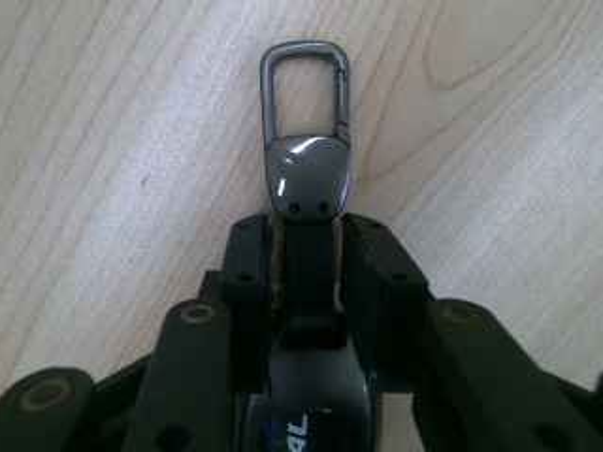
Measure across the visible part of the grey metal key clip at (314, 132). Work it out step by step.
True size: about 2.0 cm
Edge pixels: (264, 132), (347, 132)
Apparent size = 347 - 264 = 83 px
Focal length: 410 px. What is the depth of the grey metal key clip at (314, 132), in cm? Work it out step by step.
Depth = focal length * true size / apparent size = 410 * 2.0 / 83 = 9.9 cm
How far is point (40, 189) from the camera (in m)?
0.109
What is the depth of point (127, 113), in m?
0.105
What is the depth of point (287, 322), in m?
0.091
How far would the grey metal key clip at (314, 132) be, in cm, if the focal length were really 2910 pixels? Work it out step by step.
Depth = focal length * true size / apparent size = 2910 * 2.0 / 83 = 70.1 cm
